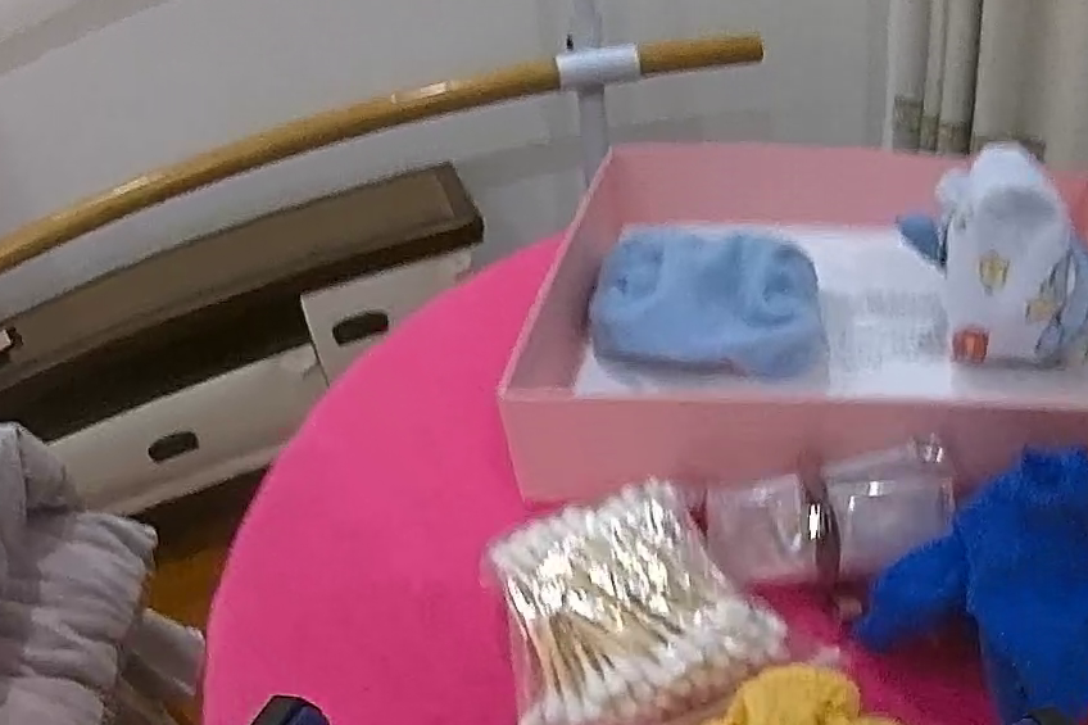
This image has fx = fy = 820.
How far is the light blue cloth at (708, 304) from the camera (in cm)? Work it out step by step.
Physical size ≈ 11.9 cm
Edges: (589, 304), (821, 304)
Size in pixels = 821 − 589 = 232 px
Distance = focal length × physical size ÷ size in pixels = 820 × 11.9 ÷ 232 = 42.1 cm
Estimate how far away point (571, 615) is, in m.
0.27
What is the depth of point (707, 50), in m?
1.26
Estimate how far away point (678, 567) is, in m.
0.28
